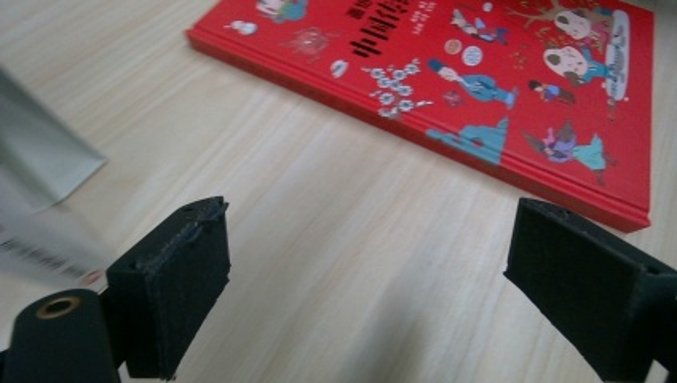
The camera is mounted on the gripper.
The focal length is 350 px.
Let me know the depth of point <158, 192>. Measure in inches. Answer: Roughly 6.0 inches.
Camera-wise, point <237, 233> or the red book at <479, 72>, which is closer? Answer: Point <237, 233> is nearer the lens.
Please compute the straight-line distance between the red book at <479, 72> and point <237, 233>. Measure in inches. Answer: It comes to 6.0 inches.
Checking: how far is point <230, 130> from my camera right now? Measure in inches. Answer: It's roughly 6.7 inches from the lens.
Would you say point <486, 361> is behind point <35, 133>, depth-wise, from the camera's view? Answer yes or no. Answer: no
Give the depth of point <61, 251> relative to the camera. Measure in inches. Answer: Somewhere near 5.4 inches.
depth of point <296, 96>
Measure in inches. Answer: Close to 7.2 inches.
